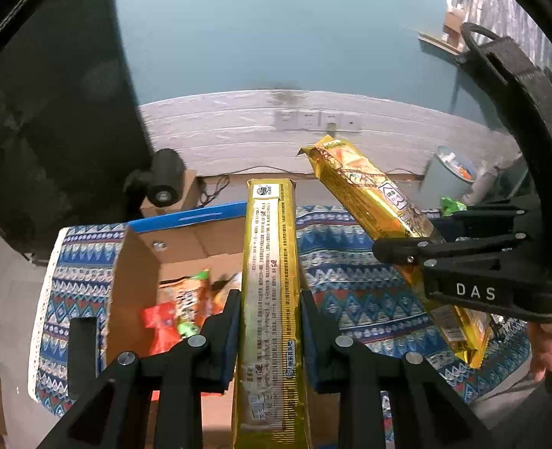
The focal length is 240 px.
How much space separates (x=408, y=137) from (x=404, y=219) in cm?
99.1

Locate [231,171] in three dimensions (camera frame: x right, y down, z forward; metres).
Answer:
(-0.193, -0.235, 1.009)

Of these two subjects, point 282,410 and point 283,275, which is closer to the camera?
point 282,410

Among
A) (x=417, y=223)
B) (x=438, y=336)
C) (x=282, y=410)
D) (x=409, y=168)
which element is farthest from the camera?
(x=409, y=168)

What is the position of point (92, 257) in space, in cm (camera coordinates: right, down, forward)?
(-36.1, 6.1, 36.0)

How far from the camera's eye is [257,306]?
10.8 cm

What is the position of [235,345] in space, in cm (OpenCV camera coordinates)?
(-1.7, 5.0, 8.8)

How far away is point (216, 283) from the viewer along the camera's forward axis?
35.9 centimetres

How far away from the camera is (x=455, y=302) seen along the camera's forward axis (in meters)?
0.08

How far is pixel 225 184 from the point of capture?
3.369 ft

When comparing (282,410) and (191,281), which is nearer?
(282,410)

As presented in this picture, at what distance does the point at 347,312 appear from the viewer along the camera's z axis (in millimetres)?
314

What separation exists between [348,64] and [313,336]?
86.5 centimetres

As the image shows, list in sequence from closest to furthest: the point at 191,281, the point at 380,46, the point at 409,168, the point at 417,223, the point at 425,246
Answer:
the point at 425,246, the point at 417,223, the point at 191,281, the point at 380,46, the point at 409,168

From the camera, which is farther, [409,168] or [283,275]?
[409,168]

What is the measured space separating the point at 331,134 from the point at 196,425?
0.98m

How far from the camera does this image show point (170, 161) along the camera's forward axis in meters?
0.83

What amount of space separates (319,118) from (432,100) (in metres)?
0.52

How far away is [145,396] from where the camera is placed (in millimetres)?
56

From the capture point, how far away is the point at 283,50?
0.62 metres

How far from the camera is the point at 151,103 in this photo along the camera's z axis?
70.5 centimetres

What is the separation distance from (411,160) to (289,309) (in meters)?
1.17

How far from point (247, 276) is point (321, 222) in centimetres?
30.4
